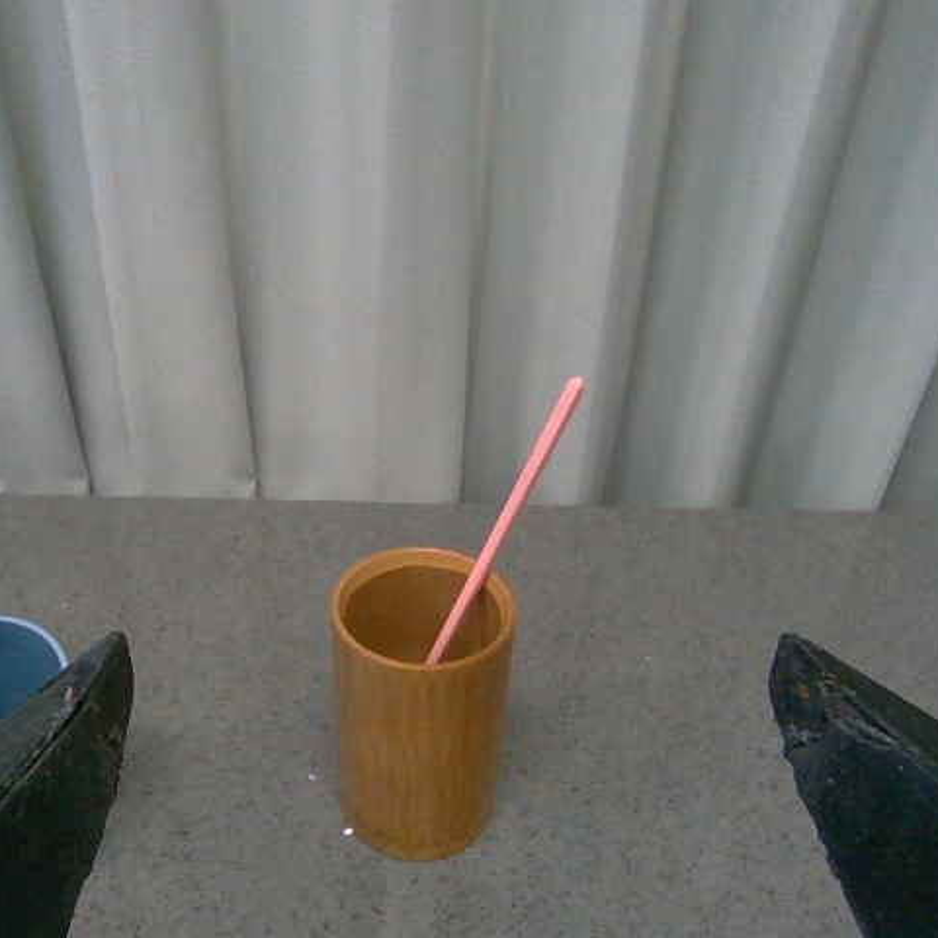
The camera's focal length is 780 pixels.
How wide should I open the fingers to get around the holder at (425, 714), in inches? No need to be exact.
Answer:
3 inches
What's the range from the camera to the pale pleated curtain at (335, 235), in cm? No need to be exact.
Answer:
55 centimetres
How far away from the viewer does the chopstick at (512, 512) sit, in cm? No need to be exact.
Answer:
35 centimetres
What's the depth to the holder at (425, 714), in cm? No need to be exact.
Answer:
32 centimetres
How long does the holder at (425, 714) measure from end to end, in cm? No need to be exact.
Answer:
15 centimetres
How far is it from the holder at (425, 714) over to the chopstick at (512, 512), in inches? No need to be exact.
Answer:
4 inches
